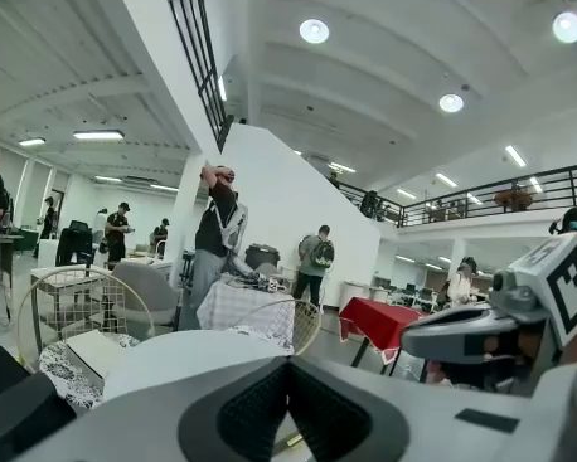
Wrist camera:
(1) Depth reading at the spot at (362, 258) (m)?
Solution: 4.21
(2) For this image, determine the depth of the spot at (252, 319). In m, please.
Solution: 1.24
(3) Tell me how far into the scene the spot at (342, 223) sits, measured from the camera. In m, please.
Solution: 4.18
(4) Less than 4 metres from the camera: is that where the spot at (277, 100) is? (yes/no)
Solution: No
